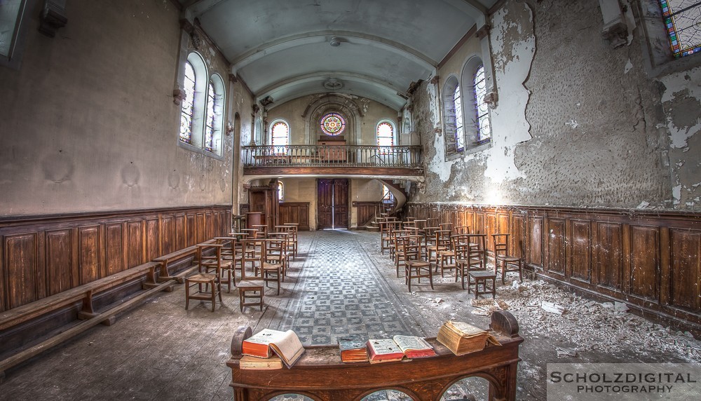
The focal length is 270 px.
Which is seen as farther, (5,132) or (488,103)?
(488,103)

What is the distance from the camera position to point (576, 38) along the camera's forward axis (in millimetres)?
4629

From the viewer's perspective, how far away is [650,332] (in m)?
3.31

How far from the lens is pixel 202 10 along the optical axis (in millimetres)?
6824

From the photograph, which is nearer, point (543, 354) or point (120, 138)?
point (543, 354)

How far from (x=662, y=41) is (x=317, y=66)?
11.3 meters

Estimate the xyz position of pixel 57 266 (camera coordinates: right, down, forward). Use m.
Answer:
(-3.87, 0.88, 3.62)

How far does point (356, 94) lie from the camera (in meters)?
15.4

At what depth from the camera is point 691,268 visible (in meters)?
3.26

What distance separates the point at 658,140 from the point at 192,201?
8.87 m

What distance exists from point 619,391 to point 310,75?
537 inches

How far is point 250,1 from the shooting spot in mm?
7445

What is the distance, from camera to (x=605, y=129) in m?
4.21

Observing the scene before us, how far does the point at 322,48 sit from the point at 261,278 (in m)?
10.1

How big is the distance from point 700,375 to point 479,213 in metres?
5.03

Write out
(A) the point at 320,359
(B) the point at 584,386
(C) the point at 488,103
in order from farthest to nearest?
(C) the point at 488,103, (B) the point at 584,386, (A) the point at 320,359

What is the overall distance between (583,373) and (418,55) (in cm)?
1005

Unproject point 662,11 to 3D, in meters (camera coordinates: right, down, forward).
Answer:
(4.29, -2.60, 3.77)

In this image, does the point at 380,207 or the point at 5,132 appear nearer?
the point at 5,132

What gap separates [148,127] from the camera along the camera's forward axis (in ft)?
17.6

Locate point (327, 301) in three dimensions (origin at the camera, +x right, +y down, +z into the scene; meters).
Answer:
(-0.36, 1.62, 4.38)

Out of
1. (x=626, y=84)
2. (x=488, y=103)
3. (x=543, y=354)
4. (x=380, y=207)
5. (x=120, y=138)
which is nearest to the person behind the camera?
(x=543, y=354)

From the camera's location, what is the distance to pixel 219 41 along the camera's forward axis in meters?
8.21
